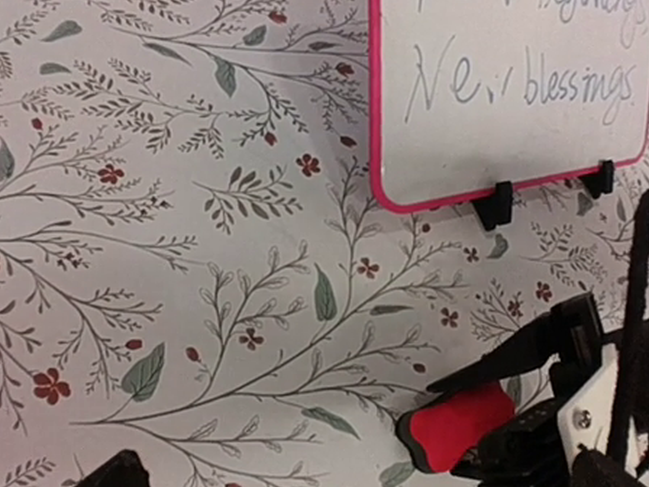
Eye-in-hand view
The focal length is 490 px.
Is the part of the floral table cover at column 154, row 263 lost if only the left half of the frame is kept?
Options: no | yes
no
Suppose a robot must pull the floral table cover at column 154, row 263, not push it, so it lines up with the image centre. Which side of the floral table cover at column 154, row 263 should the gripper hold, left or right?
Options: left | right
right
Would you need to add to the Whiteboard at column 514, row 0's x-coordinate to reach the centre's x?
Options: no | yes
no
